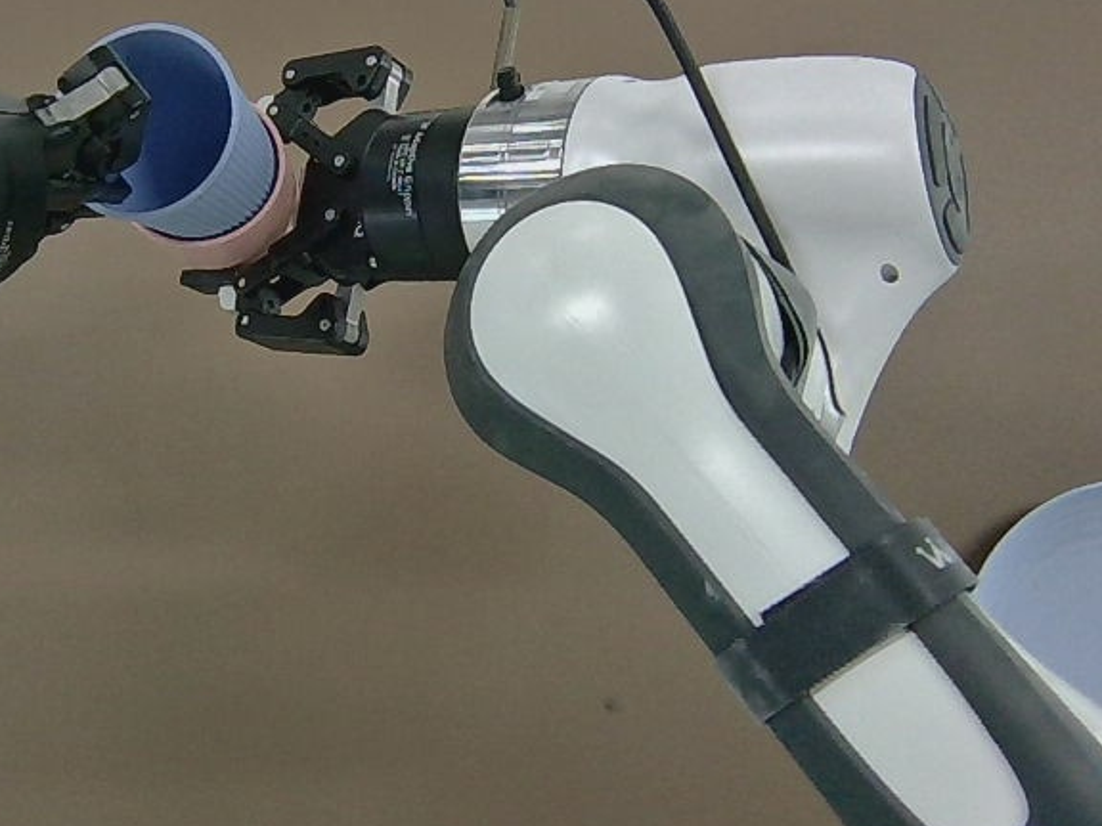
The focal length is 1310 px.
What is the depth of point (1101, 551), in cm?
83.8
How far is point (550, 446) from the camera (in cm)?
38.1
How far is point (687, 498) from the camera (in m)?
0.36
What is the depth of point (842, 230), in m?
0.44
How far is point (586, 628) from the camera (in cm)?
83.9
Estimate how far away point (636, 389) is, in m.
0.37
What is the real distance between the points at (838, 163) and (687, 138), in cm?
5.3
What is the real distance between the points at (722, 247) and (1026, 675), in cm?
13.7
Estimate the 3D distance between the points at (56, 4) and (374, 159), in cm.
42.7
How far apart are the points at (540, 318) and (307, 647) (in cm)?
50.9
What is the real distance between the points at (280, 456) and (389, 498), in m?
0.08
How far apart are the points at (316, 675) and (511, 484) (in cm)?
17.5
